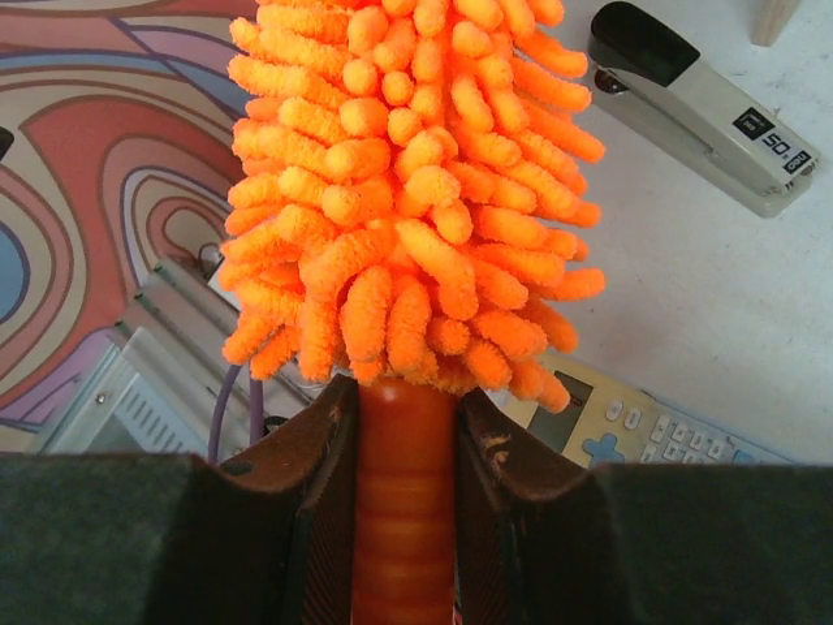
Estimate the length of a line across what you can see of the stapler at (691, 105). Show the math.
True size ≈ 14.6 cm
Opposite edges: (591, 38), (808, 185)
Size in the image = √((808 − 591)² + (185 − 38)²) = 262 px
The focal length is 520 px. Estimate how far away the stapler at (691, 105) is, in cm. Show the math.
Distance from the camera = focal length × true size / size in the image = 520 × 14.6 / 262 = 29.0 cm
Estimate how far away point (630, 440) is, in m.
0.267
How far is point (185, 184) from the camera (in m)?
0.441
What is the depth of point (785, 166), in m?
0.261
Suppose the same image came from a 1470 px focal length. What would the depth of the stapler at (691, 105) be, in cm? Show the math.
Distance from the camera = focal length × true size / size in the image = 1470 × 14.6 / 262 = 81.9 cm
